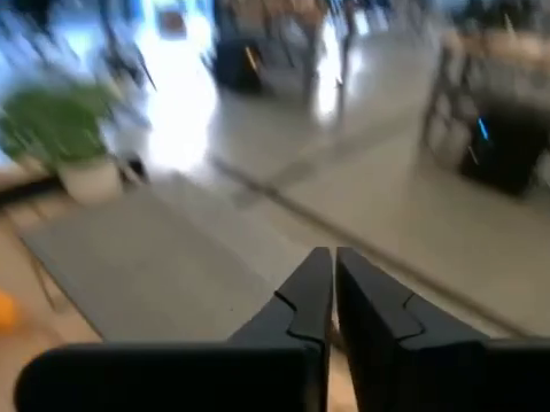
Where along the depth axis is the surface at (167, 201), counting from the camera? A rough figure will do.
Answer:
0.69 metres.
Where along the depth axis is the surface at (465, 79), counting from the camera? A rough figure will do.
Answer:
2.46 metres.
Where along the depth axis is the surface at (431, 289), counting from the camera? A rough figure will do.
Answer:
1.72 metres.
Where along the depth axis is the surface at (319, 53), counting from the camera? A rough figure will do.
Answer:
3.88 metres.
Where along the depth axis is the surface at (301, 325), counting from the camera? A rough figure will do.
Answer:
0.06 metres.
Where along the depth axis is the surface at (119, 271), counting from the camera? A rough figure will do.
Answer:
0.56 metres.
